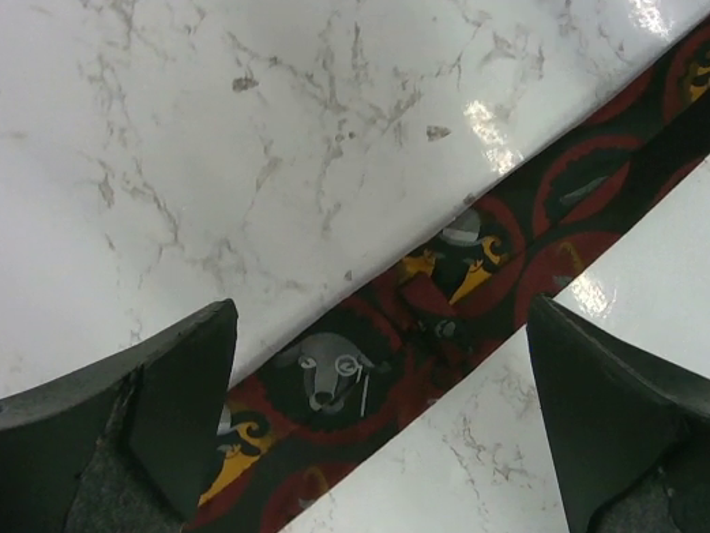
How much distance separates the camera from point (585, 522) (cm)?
10.8 cm

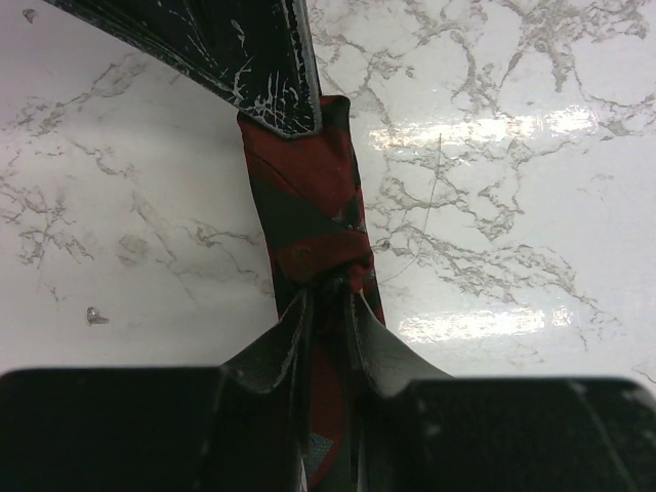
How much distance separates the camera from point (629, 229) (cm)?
15.3 cm

